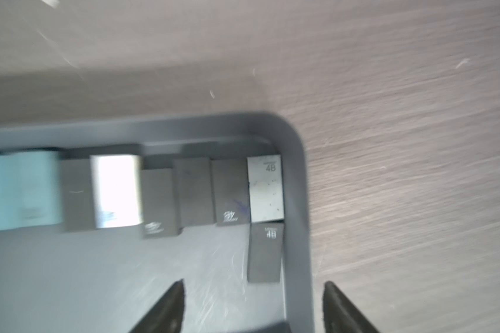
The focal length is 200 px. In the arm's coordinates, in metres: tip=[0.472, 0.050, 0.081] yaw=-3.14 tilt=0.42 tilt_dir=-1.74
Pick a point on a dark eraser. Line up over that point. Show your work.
Dark eraser: pixel (264, 254)
Where the gripper would land: (253, 243)
Gap right in the image ≈ 0.008 m
Gap up in the image ≈ -0.008 m
Image right, in the arm's axes = (cos(yaw), sin(yaw)) = (cos(-3.14), sin(-3.14)) = (-1.000, -0.002)
Image up, in the arm's axes = (-sin(yaw), cos(yaw)) = (0.002, -1.000)
Move = gap right × image right + gap up × image up = 0.008 × (-1.000, -0.002) + (-0.008) × (0.002, -1.000) = (-0.008, 0.008) m
New position = tip + move = (0.472, 0.050) + (-0.008, 0.008) = (0.464, 0.058) m
Length of the move = √((-0.008)² + 0.008²) = 0.011 m
Lined up before moving (within 0.02 m)? 0.011 < 0.02, so yes
